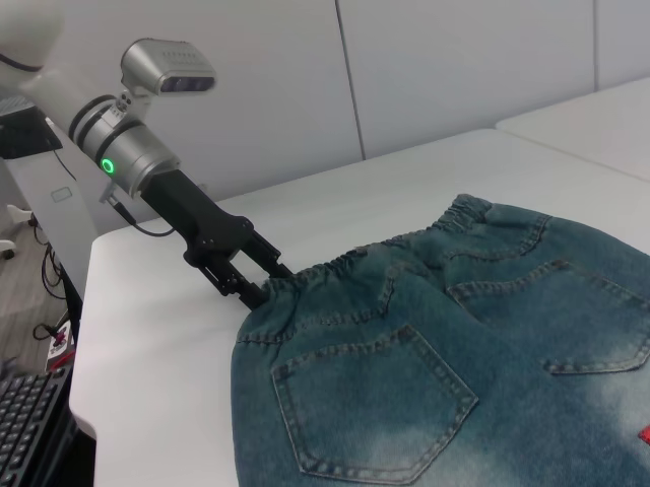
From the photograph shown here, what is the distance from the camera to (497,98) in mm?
929

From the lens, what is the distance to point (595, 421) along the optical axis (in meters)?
0.368

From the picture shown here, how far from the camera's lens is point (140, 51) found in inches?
20.19

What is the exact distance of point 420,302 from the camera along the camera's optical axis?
0.506 m

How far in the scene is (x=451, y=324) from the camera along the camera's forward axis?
47.3cm

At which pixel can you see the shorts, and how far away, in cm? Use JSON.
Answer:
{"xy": [306, 279], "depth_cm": 58.0}

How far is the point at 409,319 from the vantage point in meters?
0.493

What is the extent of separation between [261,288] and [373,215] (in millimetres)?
182

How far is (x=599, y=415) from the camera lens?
0.371m

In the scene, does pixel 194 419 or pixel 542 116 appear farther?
pixel 542 116

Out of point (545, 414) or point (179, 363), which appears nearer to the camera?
point (545, 414)

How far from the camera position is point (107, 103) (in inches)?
20.32

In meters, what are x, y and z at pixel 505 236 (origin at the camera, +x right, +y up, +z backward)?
(0.163, 0.008, -0.581)

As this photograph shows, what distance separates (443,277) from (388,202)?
214 millimetres

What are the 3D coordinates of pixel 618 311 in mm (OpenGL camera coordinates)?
(208, -49, -452)

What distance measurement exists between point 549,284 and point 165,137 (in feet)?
1.806

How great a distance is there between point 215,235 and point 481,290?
0.227 metres

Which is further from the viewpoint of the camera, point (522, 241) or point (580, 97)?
point (580, 97)
